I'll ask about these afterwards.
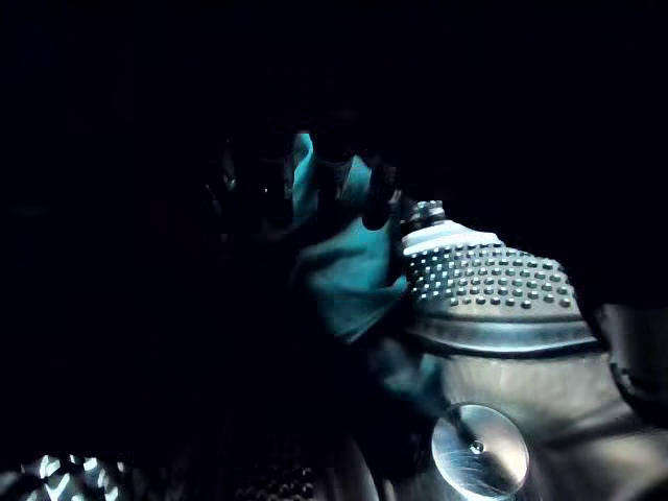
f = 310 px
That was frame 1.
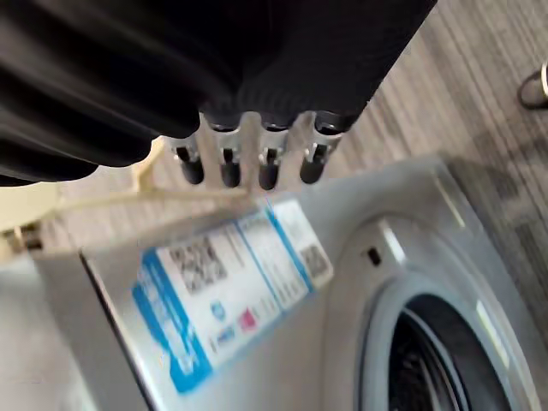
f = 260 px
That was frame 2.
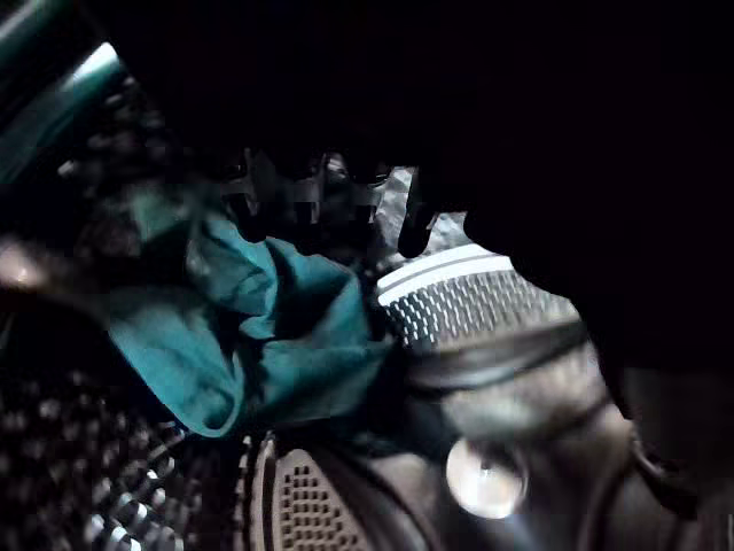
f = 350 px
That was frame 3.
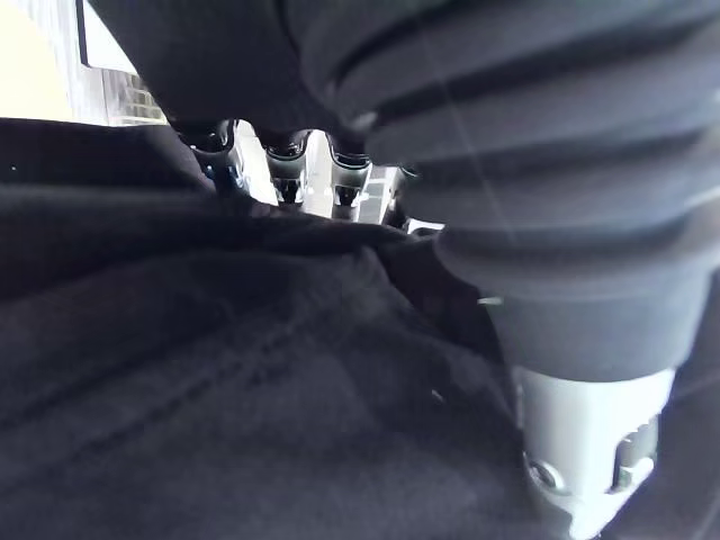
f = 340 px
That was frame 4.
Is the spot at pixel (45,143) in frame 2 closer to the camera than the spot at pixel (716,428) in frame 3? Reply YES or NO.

YES

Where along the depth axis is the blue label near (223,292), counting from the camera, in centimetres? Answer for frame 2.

12.7

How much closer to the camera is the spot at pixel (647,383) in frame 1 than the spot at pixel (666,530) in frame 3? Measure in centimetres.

11.4

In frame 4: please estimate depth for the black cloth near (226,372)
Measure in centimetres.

9.4

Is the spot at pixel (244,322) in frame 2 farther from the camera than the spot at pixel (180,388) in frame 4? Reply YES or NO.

YES

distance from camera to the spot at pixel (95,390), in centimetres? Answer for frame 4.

8.9

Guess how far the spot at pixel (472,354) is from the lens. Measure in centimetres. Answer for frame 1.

13.9

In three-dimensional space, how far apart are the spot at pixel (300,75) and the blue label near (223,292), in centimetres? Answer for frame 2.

10.1

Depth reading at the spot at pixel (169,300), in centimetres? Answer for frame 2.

11.0

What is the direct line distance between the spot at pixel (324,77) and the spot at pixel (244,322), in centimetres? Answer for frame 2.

11.2

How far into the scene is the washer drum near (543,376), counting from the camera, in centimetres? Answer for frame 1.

12.7

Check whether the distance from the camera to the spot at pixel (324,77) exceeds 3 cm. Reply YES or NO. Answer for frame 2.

YES

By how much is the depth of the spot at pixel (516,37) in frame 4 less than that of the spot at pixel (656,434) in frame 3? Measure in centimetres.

4.1

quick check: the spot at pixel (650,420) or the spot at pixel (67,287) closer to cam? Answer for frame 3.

spot at pixel (650,420)

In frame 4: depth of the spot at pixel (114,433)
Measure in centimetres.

8.4

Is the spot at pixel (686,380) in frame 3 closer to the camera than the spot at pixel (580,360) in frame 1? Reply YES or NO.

YES

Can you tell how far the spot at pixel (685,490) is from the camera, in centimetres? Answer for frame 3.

9.1

